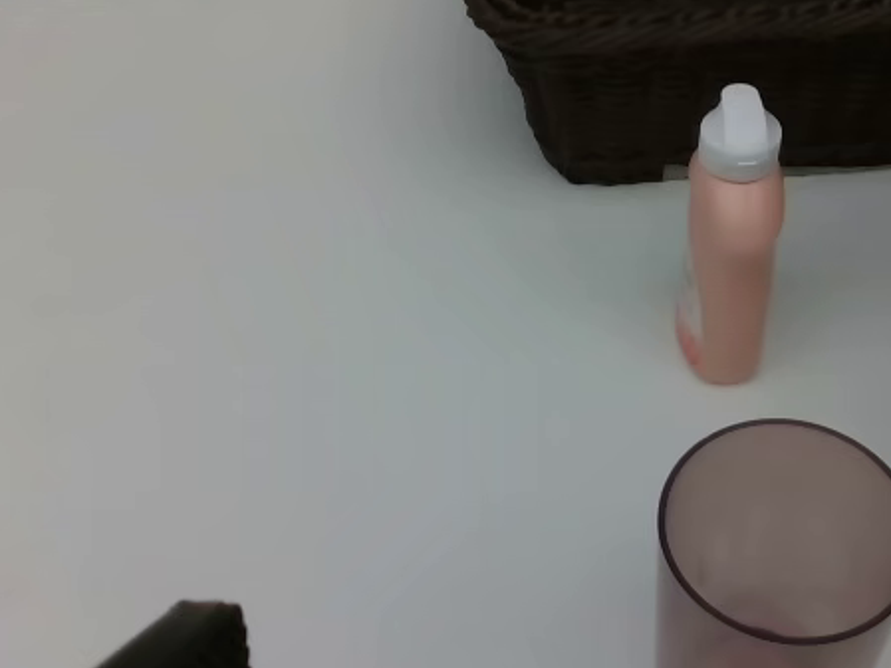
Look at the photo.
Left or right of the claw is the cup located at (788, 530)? right
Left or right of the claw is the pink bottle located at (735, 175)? right
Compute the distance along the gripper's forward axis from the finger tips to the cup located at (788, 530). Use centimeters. around 21.5 cm
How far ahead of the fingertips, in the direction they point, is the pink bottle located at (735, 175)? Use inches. around 11.6 in
